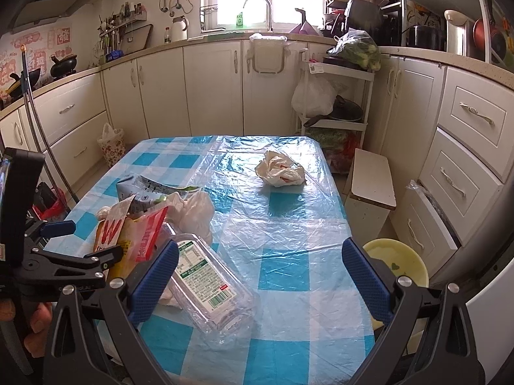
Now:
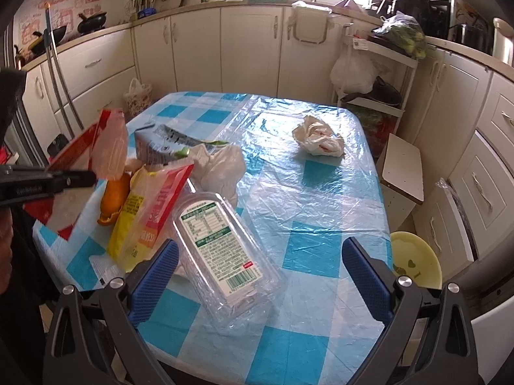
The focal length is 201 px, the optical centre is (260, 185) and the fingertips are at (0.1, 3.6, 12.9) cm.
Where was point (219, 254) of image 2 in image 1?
[200, 281]
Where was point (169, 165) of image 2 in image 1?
[149, 210]
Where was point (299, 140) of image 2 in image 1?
[262, 176]
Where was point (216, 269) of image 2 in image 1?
[199, 293]
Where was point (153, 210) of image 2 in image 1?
[140, 248]
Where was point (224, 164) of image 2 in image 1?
[196, 208]
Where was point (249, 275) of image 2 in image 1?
[226, 294]
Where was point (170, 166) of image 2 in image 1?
[150, 211]
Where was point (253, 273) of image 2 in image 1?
[229, 293]
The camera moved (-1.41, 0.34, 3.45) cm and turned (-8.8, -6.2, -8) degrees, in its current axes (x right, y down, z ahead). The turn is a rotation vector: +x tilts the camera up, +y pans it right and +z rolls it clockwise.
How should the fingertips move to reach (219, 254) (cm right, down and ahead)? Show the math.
Same point in image 1: (200, 281)
Lens distortion: too large to triangulate
Estimated depth ≈ 12.3 cm
Right of the camera ≈ -2.6 cm
Down from the camera ≈ 4.5 cm
Offset = (right, down, depth) − fingertips = (-2.6, 4.5, 12.3) − (0.1, 3.6, 12.9) = (-2.7, 0.9, -0.6) cm
Would the fingertips close on that exact spot? maybe
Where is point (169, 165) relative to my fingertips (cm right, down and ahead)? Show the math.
Same point in image 1: (149, 210)
Lens distortion: too large to triangulate
Estimated depth ≈ 17.5 cm
Right of the camera ≈ -8.6 cm
Down from the camera ≈ -1.9 cm
Offset = (right, down, depth) − fingertips = (-8.6, -1.9, 17.5) − (0.1, 3.6, 12.9) = (-8.7, -5.5, 4.6) cm
Would the fingertips close on that exact spot? no
